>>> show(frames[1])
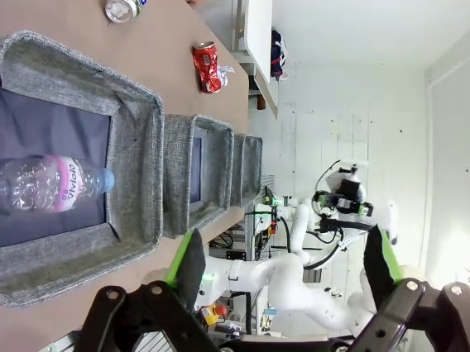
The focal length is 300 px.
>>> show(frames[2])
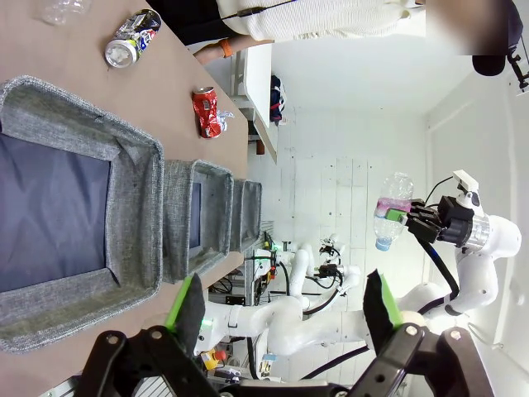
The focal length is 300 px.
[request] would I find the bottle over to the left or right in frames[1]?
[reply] Left.
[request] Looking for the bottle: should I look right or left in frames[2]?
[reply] Right.
